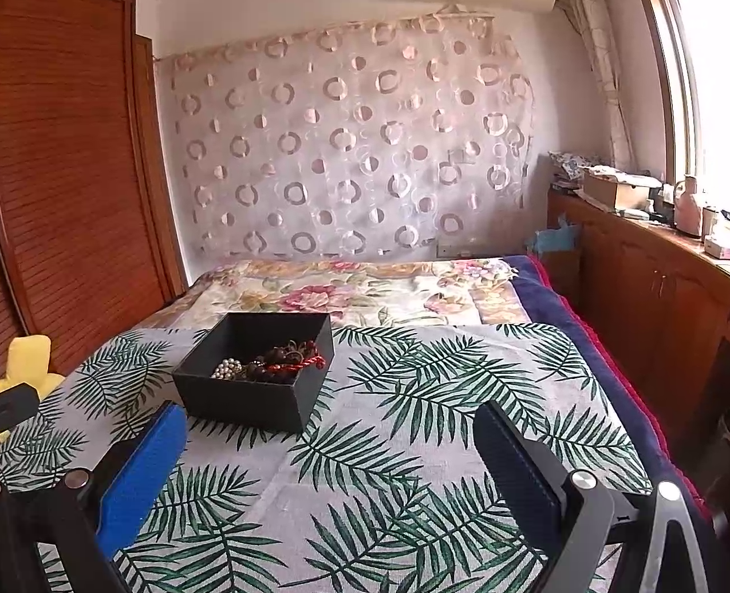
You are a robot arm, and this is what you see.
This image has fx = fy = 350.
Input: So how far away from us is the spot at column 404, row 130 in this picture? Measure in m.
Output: About 1.91 meters.
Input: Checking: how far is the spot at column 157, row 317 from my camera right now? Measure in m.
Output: About 1.07 meters.
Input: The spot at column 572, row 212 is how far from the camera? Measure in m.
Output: About 1.69 meters.
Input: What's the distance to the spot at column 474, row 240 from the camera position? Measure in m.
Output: About 2.13 meters.
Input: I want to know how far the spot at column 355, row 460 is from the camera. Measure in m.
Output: About 0.26 meters.
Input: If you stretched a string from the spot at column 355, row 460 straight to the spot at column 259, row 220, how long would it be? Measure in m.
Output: About 2.12 meters.
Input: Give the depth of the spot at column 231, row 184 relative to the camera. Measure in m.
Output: About 2.09 meters.
